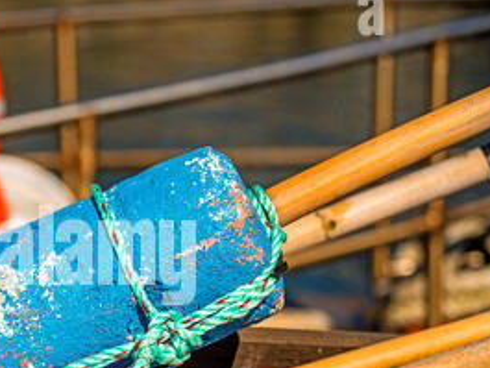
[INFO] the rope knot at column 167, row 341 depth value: 908 millimetres
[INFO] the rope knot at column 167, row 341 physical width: 49 millimetres
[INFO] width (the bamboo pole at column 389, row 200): 27 millimetres
